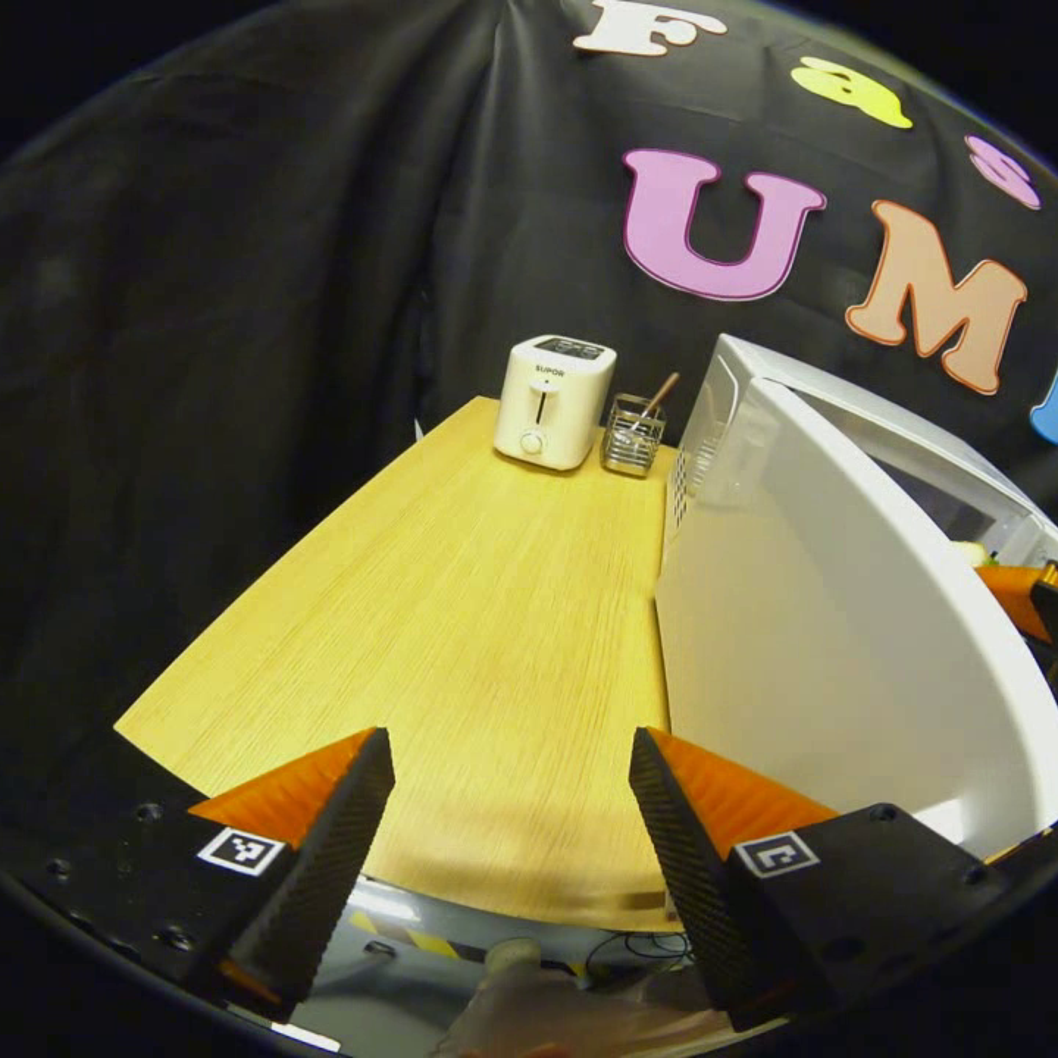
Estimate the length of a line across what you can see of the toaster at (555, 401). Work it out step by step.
True span ~ 13.1 cm
Opposite edges: (503, 387), (599, 414)
Apparent span = sqrt((599 - 503)**2 + (414 - 387)**2) = 100 px
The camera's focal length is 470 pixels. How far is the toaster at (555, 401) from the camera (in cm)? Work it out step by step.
Distance from the camera = focal length * true span / apparent span = 470 * 13.1 / 100 = 61.6 cm
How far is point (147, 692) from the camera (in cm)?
24.7
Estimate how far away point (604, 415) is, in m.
0.763
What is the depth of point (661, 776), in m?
0.109
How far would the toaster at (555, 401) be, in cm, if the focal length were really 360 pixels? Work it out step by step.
Distance from the camera = focal length * true span / apparent span = 360 * 13.1 / 100 = 47.2 cm
